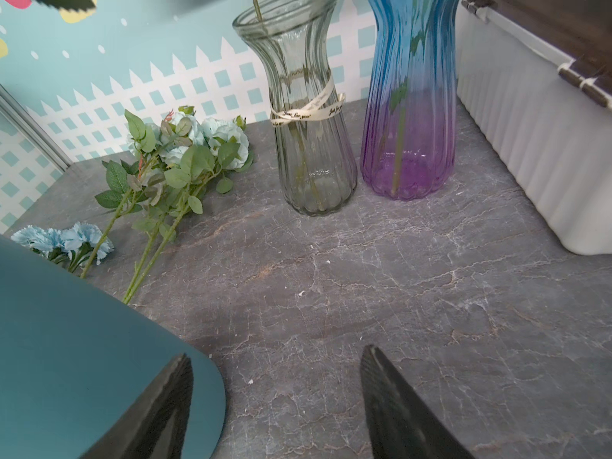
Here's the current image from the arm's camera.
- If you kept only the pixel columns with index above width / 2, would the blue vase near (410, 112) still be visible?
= yes
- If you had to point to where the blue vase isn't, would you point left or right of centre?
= left
